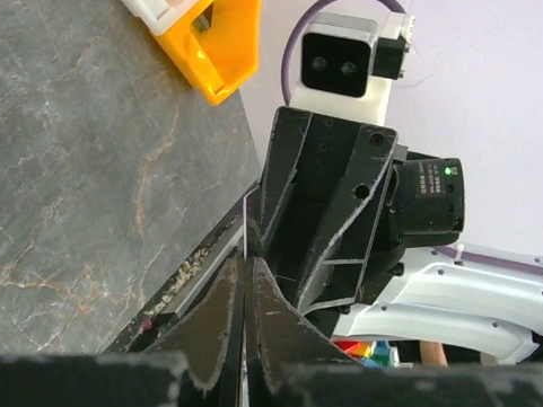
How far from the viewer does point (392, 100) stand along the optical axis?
2.327 ft

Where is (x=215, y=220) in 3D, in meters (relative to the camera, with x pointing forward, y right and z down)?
(0.595, -0.069, 0.021)

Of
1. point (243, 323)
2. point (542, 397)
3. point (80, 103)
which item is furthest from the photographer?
point (80, 103)

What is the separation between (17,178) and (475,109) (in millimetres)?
590

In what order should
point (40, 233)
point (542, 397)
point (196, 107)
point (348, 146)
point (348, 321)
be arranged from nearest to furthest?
point (542, 397) < point (348, 146) < point (40, 233) < point (348, 321) < point (196, 107)

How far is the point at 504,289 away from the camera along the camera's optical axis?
0.426 m

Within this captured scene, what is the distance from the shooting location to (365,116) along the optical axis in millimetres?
300

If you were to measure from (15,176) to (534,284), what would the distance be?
16.69 inches

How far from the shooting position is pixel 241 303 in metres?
0.105

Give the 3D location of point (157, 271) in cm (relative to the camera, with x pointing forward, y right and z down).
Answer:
(46.8, -11.1, 6.6)

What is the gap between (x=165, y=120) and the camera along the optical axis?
0.517 m

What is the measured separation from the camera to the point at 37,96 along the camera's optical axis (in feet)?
1.159

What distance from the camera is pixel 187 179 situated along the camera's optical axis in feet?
1.794

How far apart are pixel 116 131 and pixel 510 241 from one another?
619 millimetres

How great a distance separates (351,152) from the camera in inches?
10.86

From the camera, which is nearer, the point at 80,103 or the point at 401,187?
the point at 401,187

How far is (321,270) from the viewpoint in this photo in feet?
0.796

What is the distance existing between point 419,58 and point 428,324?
1.243 feet

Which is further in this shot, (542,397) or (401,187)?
(401,187)

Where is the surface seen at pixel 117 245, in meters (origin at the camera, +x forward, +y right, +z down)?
(0.417, -0.133, 0.036)

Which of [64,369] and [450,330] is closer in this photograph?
[64,369]

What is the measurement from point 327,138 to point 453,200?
0.112 metres

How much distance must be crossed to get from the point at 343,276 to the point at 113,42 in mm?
316
